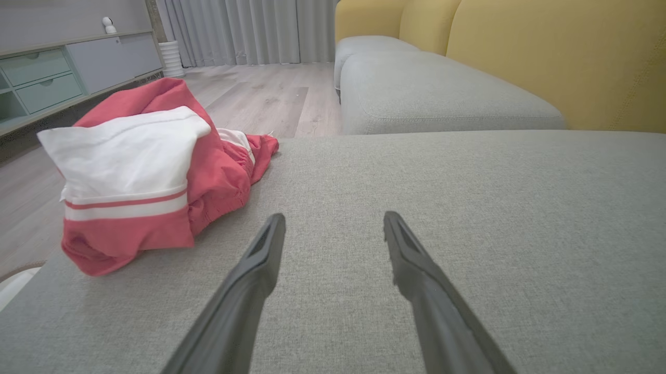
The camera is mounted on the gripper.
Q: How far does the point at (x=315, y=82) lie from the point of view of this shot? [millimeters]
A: 2454 millimeters
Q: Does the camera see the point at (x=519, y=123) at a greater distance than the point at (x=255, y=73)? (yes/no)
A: No
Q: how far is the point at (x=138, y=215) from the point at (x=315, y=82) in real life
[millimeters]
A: 2541 millimeters
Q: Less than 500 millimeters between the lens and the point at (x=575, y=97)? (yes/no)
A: No
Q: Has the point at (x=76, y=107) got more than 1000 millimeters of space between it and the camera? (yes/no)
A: Yes
